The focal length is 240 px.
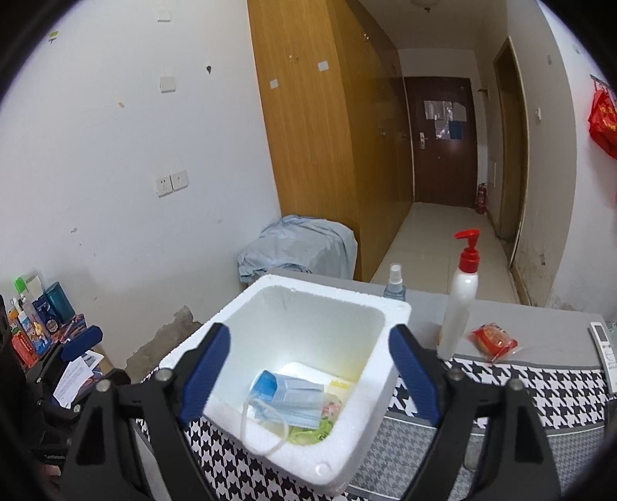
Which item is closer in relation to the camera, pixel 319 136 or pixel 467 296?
pixel 467 296

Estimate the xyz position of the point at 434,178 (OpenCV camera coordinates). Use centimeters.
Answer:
(193.8, -130.0, 311.7)

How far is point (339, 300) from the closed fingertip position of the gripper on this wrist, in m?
0.11

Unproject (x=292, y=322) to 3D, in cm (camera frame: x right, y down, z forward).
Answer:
(-2.0, 7.5, 28.9)

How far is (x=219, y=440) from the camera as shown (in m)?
0.24

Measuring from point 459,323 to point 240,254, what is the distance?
129.6cm

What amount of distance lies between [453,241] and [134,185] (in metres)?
2.67

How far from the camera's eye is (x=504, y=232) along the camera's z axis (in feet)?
6.48

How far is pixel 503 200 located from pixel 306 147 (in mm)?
2189

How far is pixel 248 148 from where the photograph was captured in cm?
132.3

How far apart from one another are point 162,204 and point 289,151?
2.841 feet

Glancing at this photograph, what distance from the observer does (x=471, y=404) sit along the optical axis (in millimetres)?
55

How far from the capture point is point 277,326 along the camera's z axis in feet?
0.96

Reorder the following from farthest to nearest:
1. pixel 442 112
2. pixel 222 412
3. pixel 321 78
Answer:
pixel 442 112, pixel 321 78, pixel 222 412

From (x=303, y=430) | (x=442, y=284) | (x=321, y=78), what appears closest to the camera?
(x=303, y=430)

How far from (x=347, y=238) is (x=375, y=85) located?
53.71 inches

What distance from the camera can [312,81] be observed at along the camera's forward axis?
3.573 feet

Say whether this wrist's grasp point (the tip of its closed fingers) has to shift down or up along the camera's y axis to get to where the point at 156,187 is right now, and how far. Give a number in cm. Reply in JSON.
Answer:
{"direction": "up", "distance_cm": 38.6}

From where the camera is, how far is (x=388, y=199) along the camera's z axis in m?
2.02

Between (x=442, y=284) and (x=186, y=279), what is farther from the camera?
(x=442, y=284)

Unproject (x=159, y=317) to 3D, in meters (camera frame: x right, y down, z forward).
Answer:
(-0.750, 0.278, 0.994)

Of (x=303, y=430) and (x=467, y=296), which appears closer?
(x=303, y=430)

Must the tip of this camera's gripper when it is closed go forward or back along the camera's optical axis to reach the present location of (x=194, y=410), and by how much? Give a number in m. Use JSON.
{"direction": "back", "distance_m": 0.063}

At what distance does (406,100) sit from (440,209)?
5.741 ft

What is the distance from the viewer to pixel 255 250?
1.38 metres

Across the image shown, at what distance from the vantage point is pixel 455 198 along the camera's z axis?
3.07 meters

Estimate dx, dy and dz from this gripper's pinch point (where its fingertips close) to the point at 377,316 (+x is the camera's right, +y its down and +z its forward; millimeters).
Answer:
(64, 14, 83)
